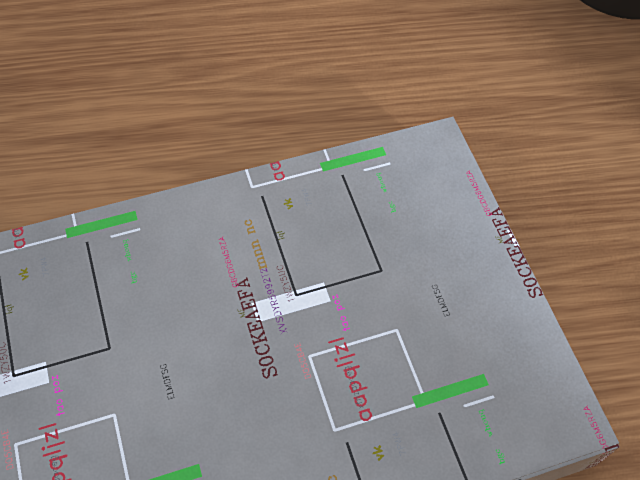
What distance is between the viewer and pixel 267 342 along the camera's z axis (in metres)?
0.259

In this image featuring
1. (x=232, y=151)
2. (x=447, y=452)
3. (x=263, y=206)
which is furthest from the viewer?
(x=232, y=151)

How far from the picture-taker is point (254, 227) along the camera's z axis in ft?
0.917

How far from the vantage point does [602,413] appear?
0.818ft

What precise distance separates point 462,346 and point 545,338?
0.090ft

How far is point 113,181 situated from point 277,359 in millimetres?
109

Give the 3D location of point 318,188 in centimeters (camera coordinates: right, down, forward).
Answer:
(-0.1, -1.8, 28.8)

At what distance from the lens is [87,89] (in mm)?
339

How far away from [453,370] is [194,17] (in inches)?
7.91

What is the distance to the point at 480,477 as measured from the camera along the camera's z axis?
0.239 meters

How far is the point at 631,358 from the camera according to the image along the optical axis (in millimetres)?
284

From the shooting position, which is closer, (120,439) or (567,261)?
(120,439)

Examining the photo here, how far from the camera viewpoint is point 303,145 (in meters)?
0.327

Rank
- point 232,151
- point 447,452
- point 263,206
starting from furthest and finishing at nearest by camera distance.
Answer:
point 232,151, point 263,206, point 447,452

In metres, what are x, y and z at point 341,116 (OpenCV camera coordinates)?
(0.009, -0.051, 0.334)

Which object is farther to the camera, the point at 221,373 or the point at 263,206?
the point at 263,206

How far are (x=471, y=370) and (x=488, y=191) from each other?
0.069m

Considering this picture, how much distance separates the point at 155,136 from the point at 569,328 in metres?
0.177

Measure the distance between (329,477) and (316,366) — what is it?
35 millimetres

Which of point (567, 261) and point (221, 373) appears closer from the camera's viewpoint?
point (221, 373)

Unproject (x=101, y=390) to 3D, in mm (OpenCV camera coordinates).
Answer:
(-68, 47, 250)

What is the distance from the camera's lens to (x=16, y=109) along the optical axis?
333 millimetres

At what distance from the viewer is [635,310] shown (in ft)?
0.962
